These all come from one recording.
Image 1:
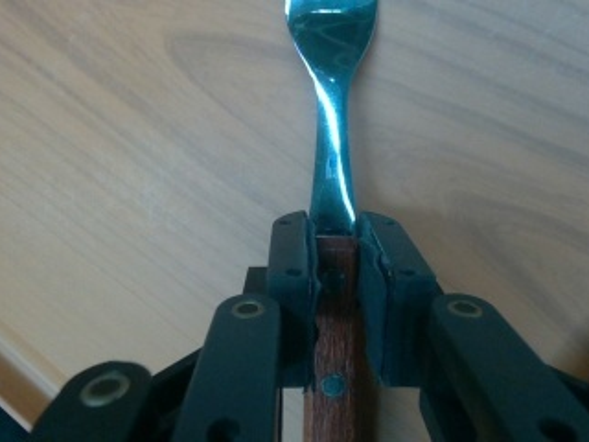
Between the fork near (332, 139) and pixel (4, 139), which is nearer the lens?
The fork near (332, 139).
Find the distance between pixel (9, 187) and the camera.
~15.7 cm.
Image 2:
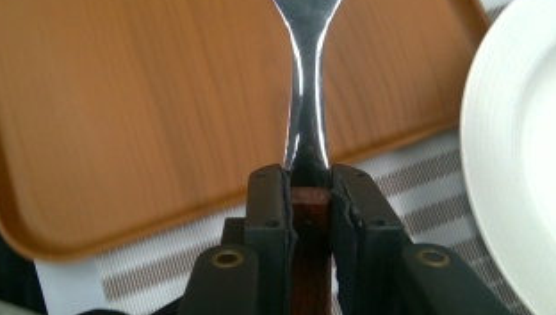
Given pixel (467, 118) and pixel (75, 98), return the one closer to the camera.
Pixel (467, 118).
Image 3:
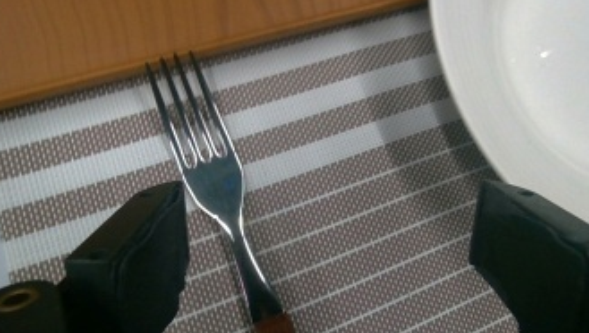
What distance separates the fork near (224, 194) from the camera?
~15.6 cm.
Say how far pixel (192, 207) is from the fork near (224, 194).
~1.4 cm.
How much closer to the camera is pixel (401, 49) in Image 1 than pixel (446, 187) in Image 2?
9.5 cm.
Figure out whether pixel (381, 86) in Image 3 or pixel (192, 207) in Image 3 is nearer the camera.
Pixel (192, 207) in Image 3.
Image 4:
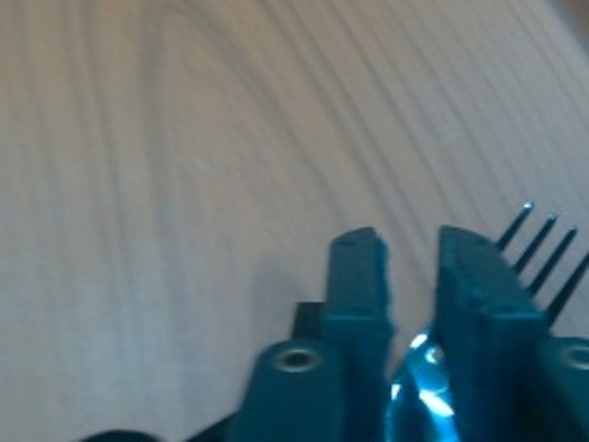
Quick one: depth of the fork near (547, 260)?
~13.4 cm.
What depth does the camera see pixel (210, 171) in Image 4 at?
~15.7 cm.
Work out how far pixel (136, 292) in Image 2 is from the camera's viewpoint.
~18.5 cm.
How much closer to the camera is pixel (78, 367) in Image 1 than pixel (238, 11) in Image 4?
2.6 cm.
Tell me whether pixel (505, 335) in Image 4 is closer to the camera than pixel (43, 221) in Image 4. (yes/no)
Yes.
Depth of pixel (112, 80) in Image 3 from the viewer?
~15.6 cm.
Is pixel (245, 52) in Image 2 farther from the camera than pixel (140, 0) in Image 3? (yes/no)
Yes.
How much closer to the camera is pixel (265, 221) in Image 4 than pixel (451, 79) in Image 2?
6.6 cm.
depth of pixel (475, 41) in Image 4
~16.5 cm.
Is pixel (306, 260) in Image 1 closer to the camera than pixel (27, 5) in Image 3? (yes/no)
Yes.
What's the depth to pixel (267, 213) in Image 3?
~15.9 cm.
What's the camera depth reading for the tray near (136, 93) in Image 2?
~20.5 cm.
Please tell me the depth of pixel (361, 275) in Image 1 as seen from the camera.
~9.1 cm.
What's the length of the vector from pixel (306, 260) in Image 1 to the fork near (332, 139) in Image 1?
~3.3 cm.
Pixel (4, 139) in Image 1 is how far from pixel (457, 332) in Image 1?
~17.4 cm.
